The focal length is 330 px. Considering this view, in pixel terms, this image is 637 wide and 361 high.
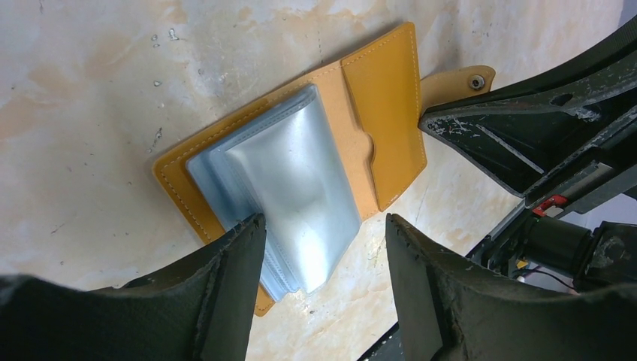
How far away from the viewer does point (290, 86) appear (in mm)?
156

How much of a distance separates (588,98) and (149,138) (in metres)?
0.20

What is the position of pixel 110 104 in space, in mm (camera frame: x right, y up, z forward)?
(-76, 27, 115)

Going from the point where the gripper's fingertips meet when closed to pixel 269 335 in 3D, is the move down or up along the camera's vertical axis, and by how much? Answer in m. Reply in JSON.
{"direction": "down", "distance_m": 0.075}

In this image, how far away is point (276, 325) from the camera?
19.9cm

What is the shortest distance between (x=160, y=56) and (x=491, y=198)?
0.34m

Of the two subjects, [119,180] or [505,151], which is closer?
[119,180]

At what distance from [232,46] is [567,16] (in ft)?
1.21

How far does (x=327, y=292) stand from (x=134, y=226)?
13.3 centimetres

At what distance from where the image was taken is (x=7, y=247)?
108 millimetres

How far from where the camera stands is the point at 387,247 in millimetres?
144

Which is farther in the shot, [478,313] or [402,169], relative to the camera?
[402,169]

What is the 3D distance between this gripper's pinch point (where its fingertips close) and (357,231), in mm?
57

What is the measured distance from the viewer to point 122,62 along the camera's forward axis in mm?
113

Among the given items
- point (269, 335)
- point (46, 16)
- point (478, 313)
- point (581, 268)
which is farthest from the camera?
point (581, 268)

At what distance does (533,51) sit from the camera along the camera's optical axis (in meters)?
0.31

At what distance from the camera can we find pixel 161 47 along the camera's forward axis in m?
0.12

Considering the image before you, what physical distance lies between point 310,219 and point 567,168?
14.3 centimetres

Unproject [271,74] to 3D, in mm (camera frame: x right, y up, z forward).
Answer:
(-24, 49, 149)

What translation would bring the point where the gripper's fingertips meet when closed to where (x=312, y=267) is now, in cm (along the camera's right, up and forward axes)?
(-0.6, -2.7, 2.5)

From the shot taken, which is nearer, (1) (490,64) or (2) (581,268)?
(1) (490,64)

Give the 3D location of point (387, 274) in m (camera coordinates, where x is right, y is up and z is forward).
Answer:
(0.051, -0.075, 0.261)

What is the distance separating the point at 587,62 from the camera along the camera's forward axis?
0.17m

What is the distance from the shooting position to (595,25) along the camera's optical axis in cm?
38.6

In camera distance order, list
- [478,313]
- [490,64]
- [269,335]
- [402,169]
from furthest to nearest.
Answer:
1. [490,64]
2. [402,169]
3. [269,335]
4. [478,313]

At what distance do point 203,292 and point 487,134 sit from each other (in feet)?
0.61

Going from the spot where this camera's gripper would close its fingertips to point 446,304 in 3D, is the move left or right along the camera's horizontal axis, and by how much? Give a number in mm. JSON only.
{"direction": "right", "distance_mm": 28}
